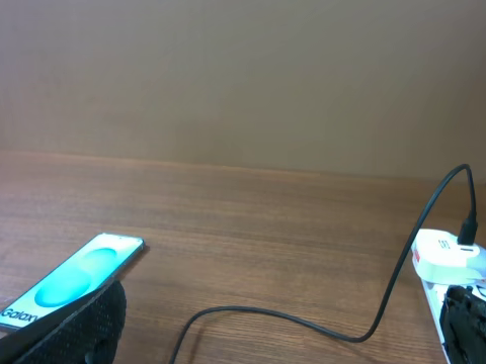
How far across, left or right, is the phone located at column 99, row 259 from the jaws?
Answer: 21.5 centimetres left
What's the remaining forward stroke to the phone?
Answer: Approx. 23.2 centimetres
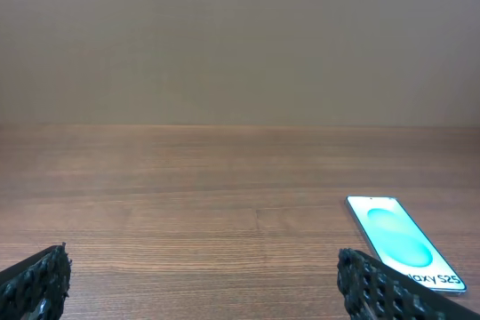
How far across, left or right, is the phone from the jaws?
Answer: 22.0 centimetres right
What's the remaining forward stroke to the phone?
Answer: Approx. 17.2 centimetres
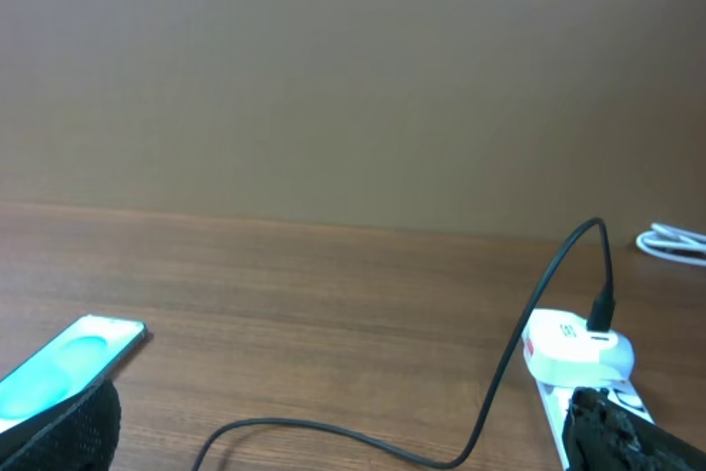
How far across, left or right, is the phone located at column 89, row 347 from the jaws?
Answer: 21.3 centimetres left
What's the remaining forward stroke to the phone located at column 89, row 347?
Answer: Approx. 23.8 centimetres
